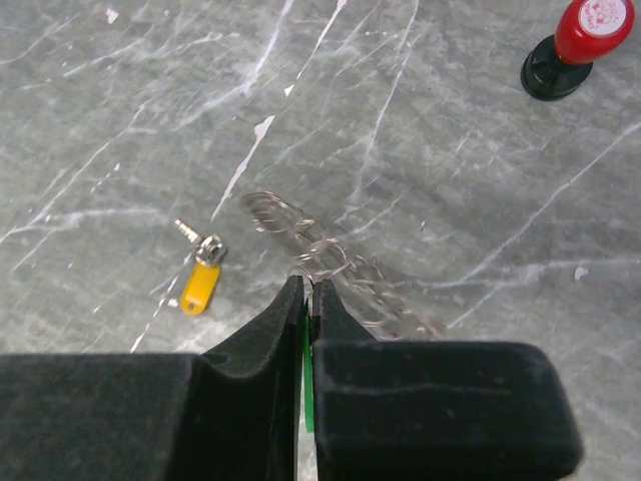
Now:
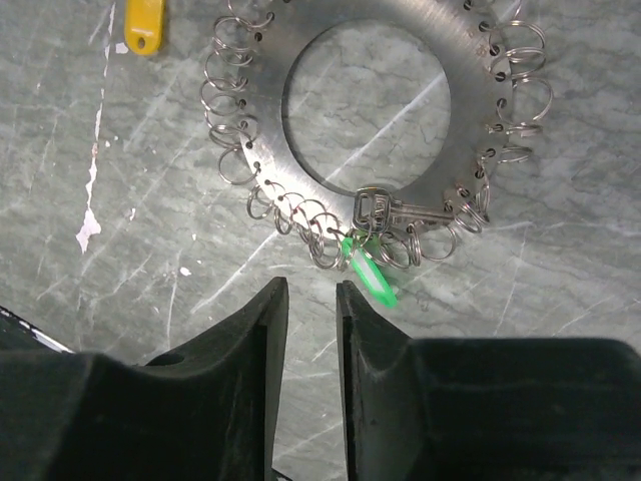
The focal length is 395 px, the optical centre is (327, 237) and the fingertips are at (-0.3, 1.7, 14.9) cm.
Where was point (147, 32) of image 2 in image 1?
[197, 301]
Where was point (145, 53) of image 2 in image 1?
[191, 313]
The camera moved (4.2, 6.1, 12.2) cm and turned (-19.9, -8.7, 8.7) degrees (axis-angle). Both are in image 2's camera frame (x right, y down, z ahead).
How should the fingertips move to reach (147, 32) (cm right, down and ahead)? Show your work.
Same point in image 1: (197, 301)
Lens distortion: small
Corrected for the turn = (197, 301) rotated by (19.9, 8.7, -8.7) degrees = (262, 177)
Shift in y = 177 - 32 = 145 px
Pixels from centre = 177 - 237 = -60 px
Depth = (focal length · move down - pixels from centre · move ahead) / shift = (395 · 6.1 - (-60) · 12.2) / 145 = (2409.5 - (-732)) / 145 = 3141.5 / 145 = 21.7 cm
Right of the camera ≈ -10.0 cm
Down from the camera ≈ -11.4 cm
From the fingertips = (right, down, depth) - fingertips = (-10.0, -11.4, 21.7) - (-0.3, 1.7, 14.9) = (-9.7, -13.1, 6.8) cm
If I closed now, would that point be between the fingertips? no
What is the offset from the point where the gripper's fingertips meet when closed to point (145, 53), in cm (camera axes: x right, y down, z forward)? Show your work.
Same point in image 1: (191, 313)
Lens distortion: small
Corrected for the turn = (191, 313) rotated by (19.9, 8.7, -8.7) degrees = (259, 189)
Shift in y = 189 - 53 = 136 px
Pixels from centre = 189 - 237 = -48 px
Depth = (focal length · move down - pixels from centre · move ahead) / shift = (395 · 6.1 - (-48) · 12.2) / 136 = (2409.5 - (-585.6)) / 136 = 2995.1 / 136 = 22.0 cm
Right of the camera ≈ -10.3 cm
Down from the camera ≈ -10.4 cm
From the fingertips = (right, down, depth) - fingertips = (-10.3, -10.4, 22.0) - (-0.3, 1.7, 14.9) = (-10.0, -12.1, 7.1) cm
If I closed now, would that point be between the fingertips? no
